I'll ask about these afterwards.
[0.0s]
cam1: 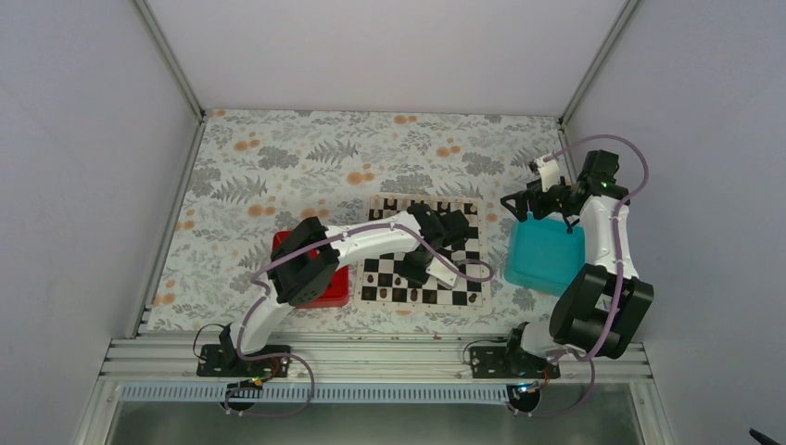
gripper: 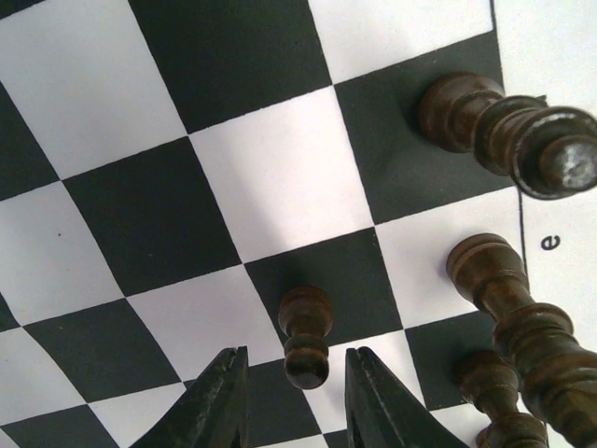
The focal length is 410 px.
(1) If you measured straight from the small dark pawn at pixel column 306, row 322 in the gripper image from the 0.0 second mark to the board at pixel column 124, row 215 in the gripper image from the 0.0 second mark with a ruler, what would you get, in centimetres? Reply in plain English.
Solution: 5.7 centimeters or so.
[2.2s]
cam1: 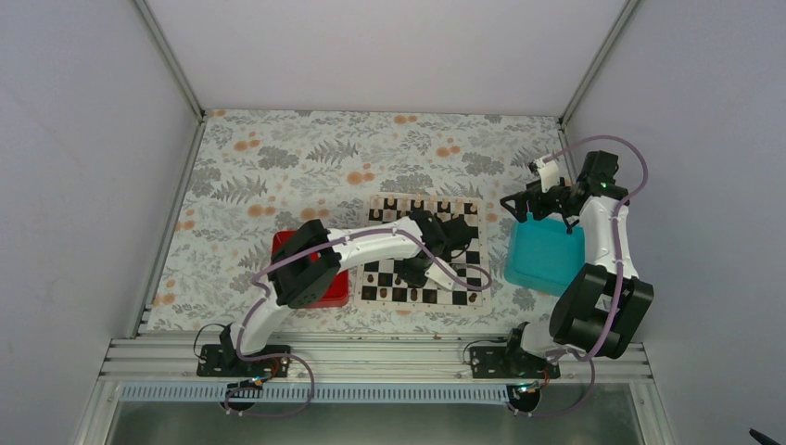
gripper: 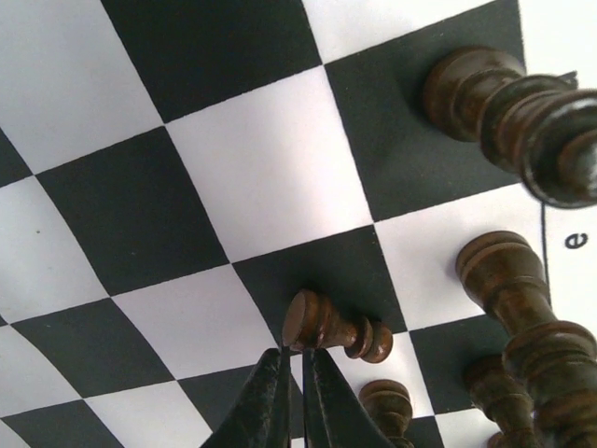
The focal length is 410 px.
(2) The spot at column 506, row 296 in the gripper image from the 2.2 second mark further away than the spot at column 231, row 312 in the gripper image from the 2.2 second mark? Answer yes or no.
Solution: No.
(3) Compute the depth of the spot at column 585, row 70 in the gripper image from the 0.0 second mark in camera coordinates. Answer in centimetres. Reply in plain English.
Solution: Its depth is about 9.2 centimeters.
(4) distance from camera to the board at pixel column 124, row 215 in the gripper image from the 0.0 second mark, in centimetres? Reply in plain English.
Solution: The board at pixel column 124, row 215 in the gripper image from the 0.0 second mark sits about 10.7 centimeters away.
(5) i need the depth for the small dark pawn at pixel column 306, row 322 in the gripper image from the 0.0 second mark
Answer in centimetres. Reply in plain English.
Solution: Looks like 10.8 centimeters.
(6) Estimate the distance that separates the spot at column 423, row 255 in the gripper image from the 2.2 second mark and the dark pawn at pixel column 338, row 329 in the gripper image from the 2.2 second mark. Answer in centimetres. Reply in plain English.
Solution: Best guess: 2.8 centimeters.
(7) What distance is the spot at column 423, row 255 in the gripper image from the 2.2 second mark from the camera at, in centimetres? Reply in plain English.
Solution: It's 10.1 centimeters away.
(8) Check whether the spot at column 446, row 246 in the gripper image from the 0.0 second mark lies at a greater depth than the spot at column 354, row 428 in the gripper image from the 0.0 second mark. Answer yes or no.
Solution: Yes.
